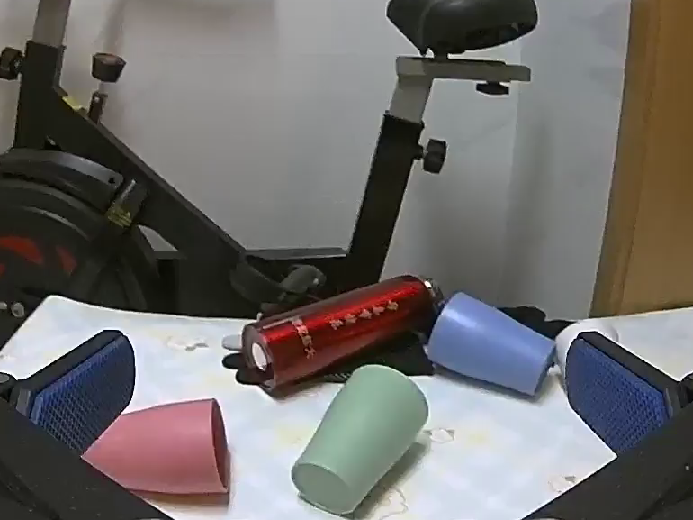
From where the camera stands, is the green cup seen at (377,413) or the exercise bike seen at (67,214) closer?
The green cup
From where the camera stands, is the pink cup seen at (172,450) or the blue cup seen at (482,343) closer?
The pink cup
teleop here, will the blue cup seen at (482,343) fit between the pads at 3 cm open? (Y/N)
N
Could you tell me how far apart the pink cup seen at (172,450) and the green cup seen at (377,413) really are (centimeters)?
14.7 cm
